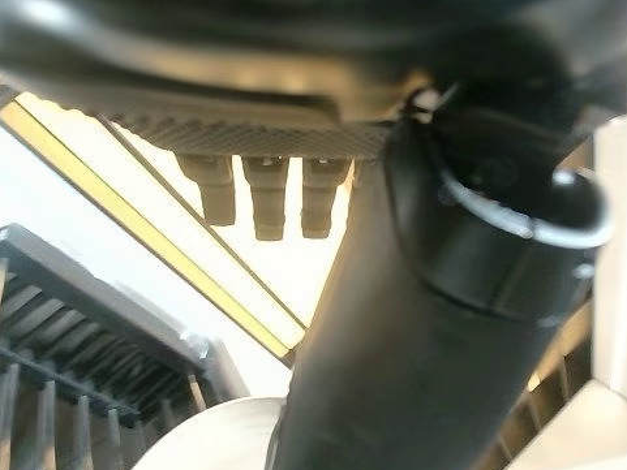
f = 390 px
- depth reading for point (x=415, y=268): 2.1 inches
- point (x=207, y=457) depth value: 11.1 inches
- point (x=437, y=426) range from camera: 2.6 inches
